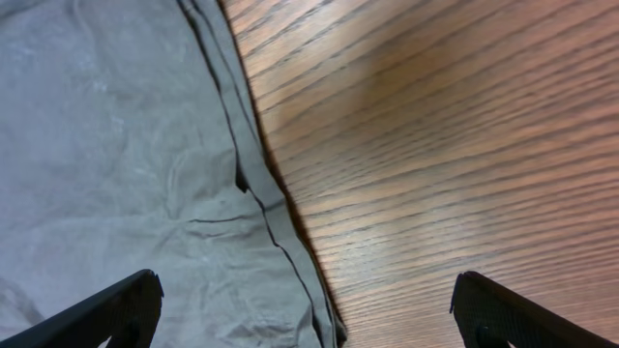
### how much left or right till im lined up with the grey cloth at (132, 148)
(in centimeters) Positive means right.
-11.2

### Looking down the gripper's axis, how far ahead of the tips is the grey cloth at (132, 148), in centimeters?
11.4

